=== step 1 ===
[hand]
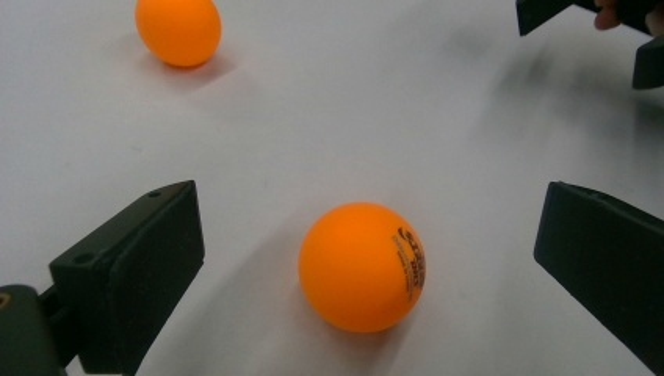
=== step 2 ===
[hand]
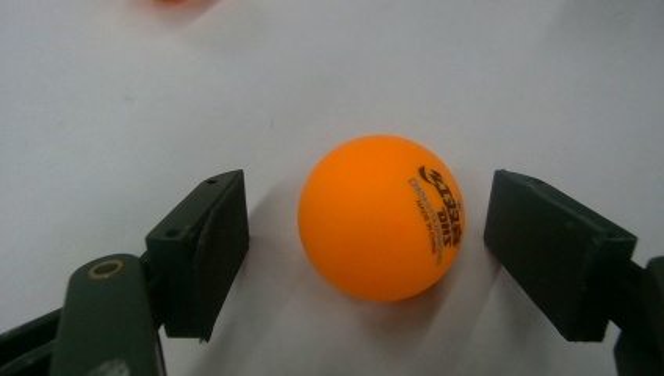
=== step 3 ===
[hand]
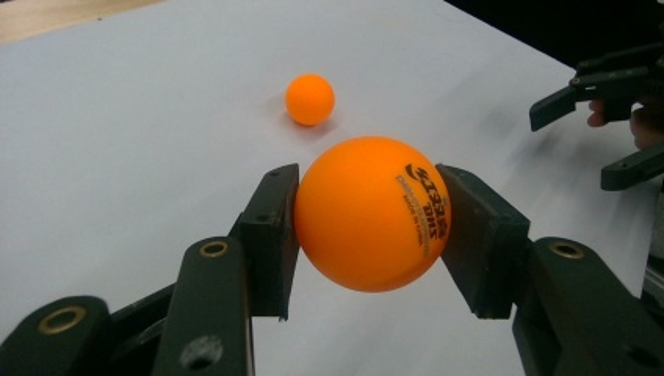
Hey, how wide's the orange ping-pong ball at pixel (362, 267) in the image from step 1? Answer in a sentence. In reality, the orange ping-pong ball at pixel (362, 267) in the image from step 1 is 37 millimetres wide.
